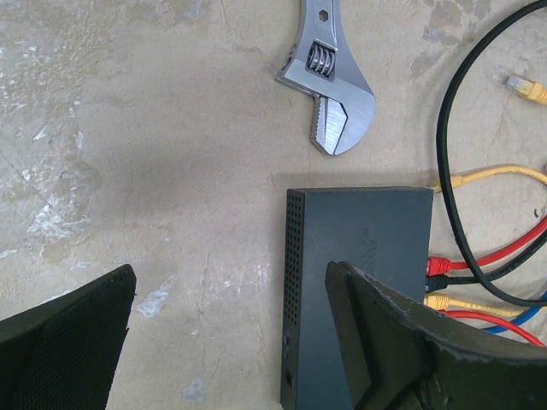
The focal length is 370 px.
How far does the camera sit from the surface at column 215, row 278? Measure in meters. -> 0.233
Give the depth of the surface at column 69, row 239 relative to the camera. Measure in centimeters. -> 19.7
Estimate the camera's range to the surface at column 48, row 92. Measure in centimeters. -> 18.4
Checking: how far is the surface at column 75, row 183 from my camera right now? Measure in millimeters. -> 195
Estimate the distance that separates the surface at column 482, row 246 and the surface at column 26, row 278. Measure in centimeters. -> 33.7
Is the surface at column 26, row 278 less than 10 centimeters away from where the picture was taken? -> no
